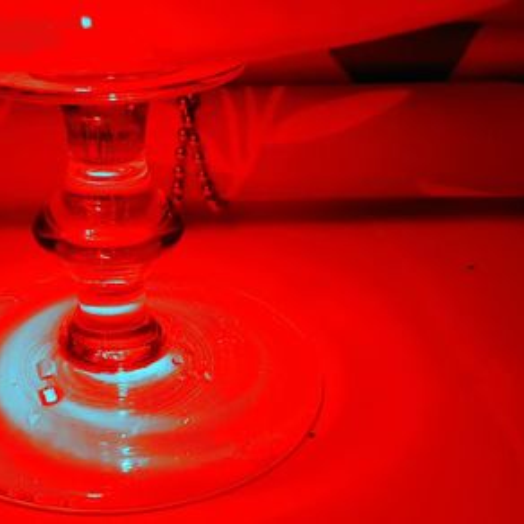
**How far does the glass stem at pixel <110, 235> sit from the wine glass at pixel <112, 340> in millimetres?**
Estimated: 29 mm.

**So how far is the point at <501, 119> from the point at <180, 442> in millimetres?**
Around 130 mm.

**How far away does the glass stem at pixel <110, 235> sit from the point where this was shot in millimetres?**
Its depth is about 283 mm.

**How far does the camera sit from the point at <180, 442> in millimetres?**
The depth is 280 mm.

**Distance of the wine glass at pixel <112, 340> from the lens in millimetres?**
Around 302 mm.

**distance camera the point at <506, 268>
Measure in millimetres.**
About 346 mm from the camera.

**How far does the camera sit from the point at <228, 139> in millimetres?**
Depth: 361 mm.

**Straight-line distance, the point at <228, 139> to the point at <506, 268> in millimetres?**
Close to 73 mm.

